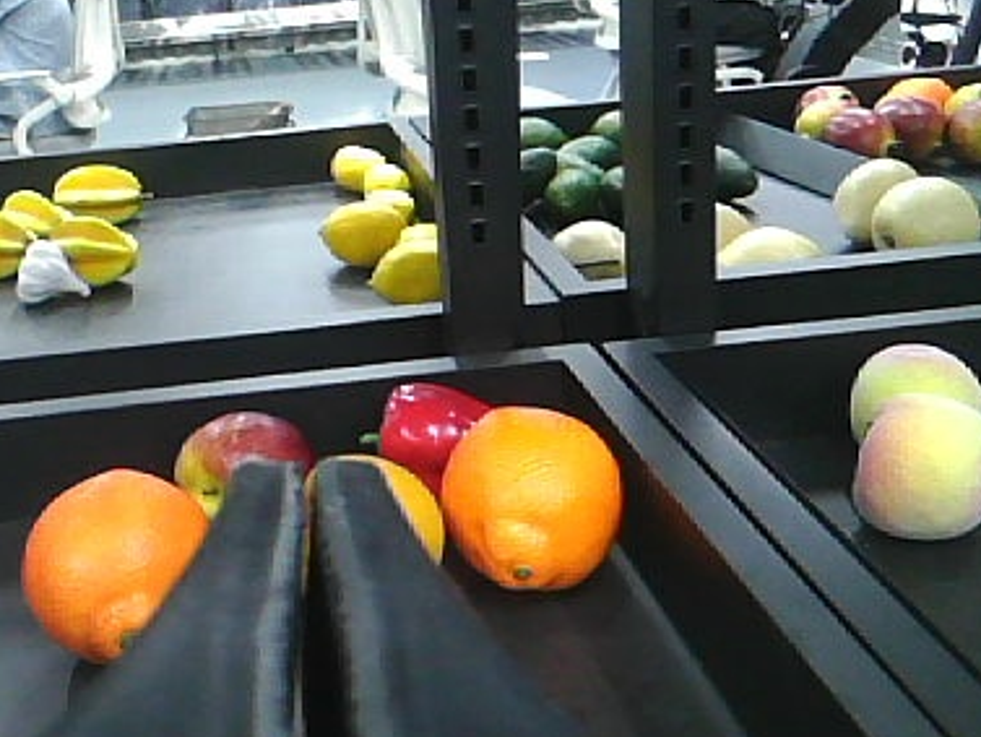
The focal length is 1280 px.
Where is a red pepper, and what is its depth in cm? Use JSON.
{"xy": [428, 415], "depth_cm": 76.3}
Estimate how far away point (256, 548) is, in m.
0.097
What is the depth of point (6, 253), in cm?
129.8
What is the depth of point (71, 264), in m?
1.232
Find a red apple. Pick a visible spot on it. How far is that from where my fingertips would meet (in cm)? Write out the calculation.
Where the fingertips would meet: at (324, 563), depth ≈ 12.0 cm
Red apple: at (919, 123), depth ≈ 142.3 cm
Ahead = object depth - fingertip depth = 142.3 - 12.0 = 130.3 cm
Right of the fingertips ≈ 65.0 cm
Down from the fingertips ≈ -16.2 cm
Total distance = √(ahead² + right² + down²) = √(130.3² + 65.0² + (-16.2)²) = 146.5 cm
